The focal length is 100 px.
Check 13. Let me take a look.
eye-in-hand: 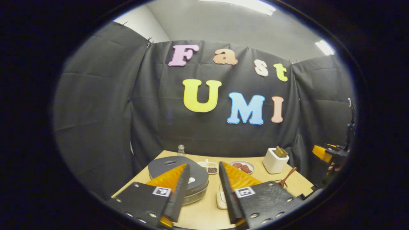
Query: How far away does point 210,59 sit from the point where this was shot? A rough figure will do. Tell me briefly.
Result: About 89 centimetres.
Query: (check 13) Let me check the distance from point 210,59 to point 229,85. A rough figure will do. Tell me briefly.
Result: Roughly 37 centimetres.
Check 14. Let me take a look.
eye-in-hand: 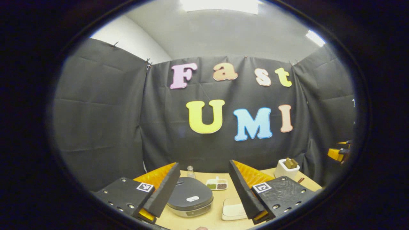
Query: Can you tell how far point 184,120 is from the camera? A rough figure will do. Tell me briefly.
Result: It's roughly 99 centimetres from the lens.
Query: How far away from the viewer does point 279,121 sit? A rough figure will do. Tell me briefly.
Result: Approximately 85 centimetres.
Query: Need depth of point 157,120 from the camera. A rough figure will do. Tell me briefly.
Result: Around 100 centimetres.
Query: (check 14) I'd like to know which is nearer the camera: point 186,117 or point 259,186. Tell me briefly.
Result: That's point 259,186.
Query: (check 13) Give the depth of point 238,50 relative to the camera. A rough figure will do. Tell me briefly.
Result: Roughly 86 centimetres.
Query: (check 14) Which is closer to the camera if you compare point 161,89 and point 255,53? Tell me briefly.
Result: Point 161,89, I think.
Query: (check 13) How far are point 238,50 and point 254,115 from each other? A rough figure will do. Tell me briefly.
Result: Somewhere around 84 centimetres.
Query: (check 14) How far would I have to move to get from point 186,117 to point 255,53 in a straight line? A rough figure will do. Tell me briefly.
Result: Straight line: 282 centimetres.
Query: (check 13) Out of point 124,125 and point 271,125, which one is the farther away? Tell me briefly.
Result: Point 271,125 is the more distant one.
